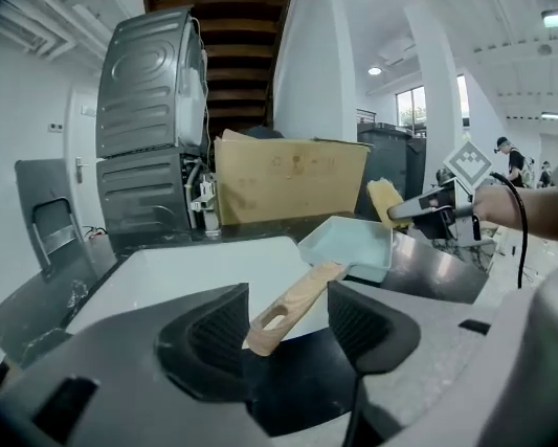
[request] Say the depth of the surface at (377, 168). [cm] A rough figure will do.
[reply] 93
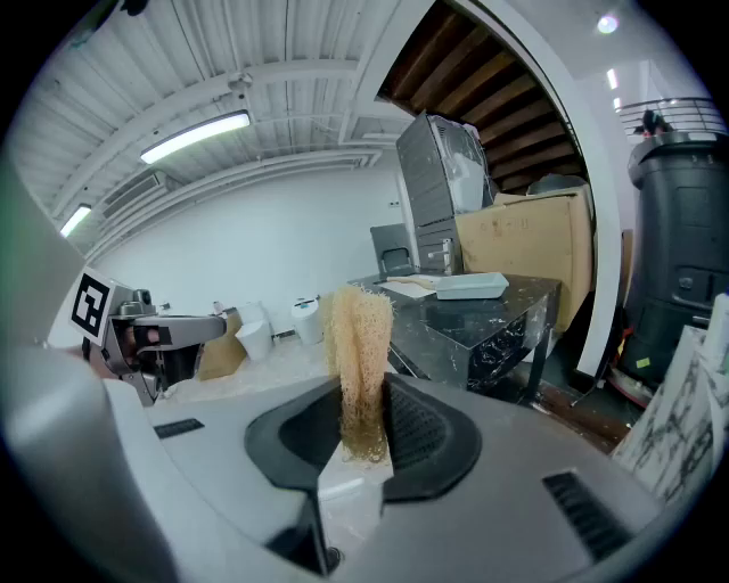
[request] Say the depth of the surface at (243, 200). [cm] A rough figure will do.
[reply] 216
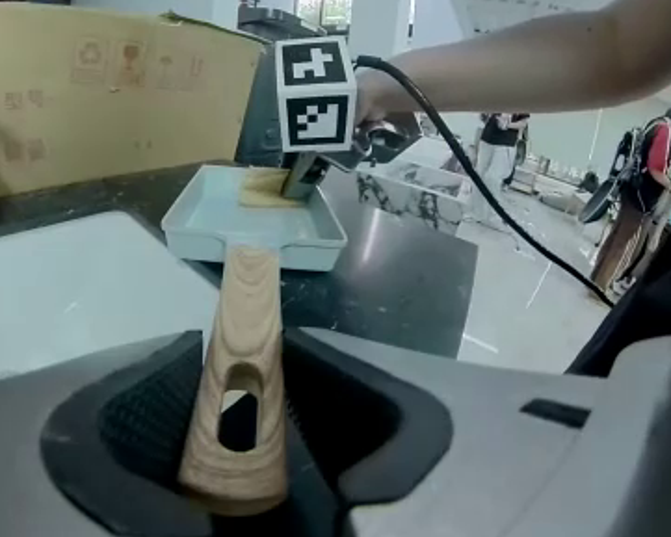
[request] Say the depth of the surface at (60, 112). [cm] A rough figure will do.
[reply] 21
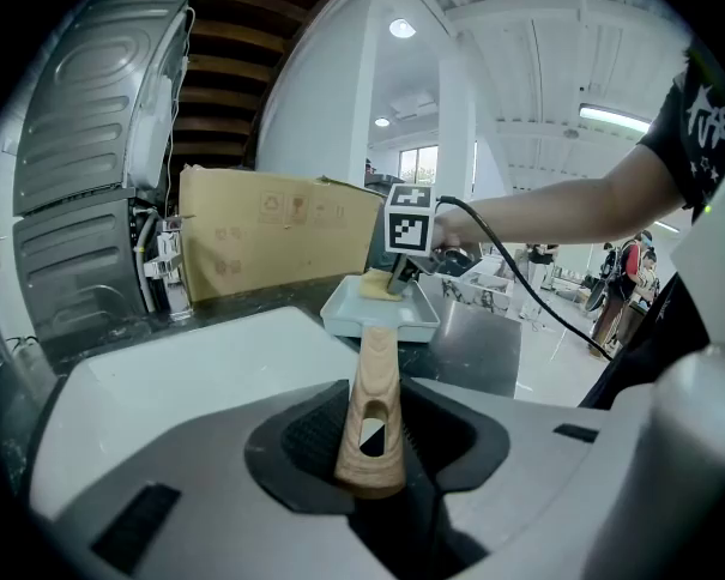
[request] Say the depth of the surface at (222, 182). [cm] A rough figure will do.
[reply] 28
